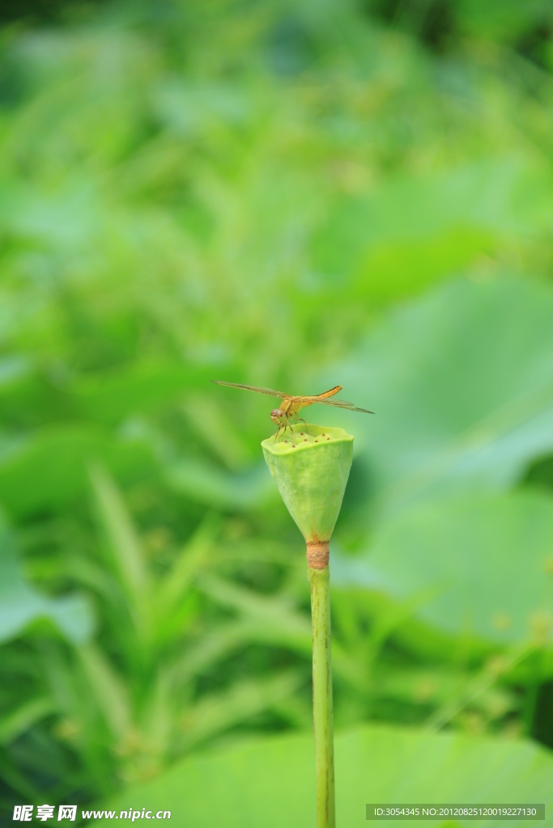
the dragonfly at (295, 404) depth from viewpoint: 63 centimeters.
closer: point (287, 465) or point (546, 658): Point (287, 465).
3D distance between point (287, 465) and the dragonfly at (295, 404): 7 centimeters.
